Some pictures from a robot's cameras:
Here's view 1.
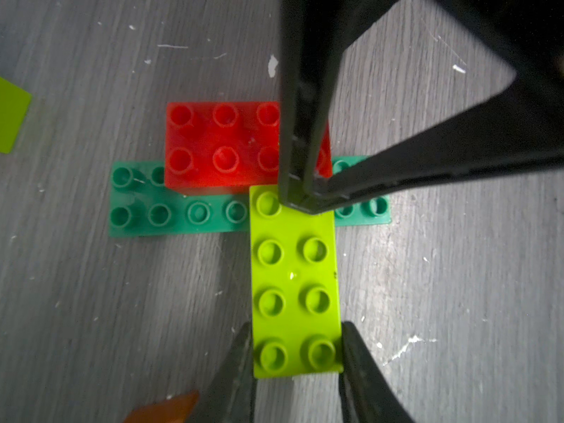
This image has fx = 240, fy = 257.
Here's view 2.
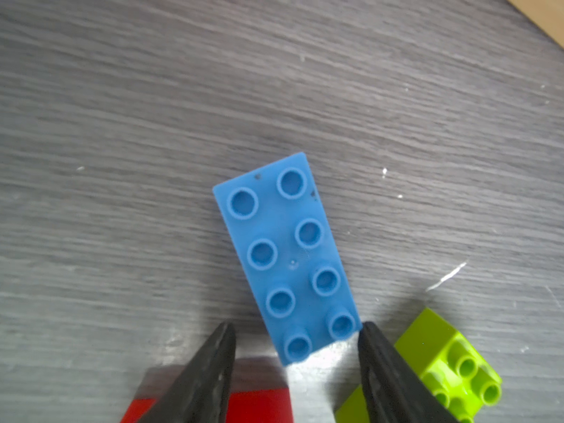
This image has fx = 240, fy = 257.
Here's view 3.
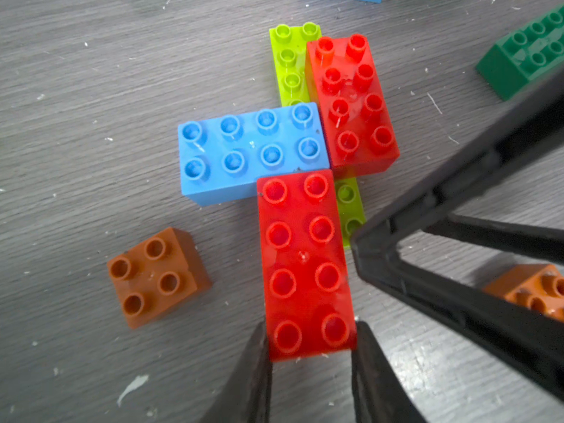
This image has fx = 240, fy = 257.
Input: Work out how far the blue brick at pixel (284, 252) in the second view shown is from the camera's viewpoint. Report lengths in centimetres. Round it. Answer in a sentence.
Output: I'd say 7 centimetres.
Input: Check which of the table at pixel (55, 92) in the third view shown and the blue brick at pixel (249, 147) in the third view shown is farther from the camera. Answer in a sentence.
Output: It's the table.
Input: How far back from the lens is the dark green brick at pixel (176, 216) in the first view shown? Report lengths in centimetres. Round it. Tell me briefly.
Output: Roughly 11 centimetres.
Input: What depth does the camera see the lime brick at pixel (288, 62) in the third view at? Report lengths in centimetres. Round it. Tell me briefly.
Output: Looks like 13 centimetres.
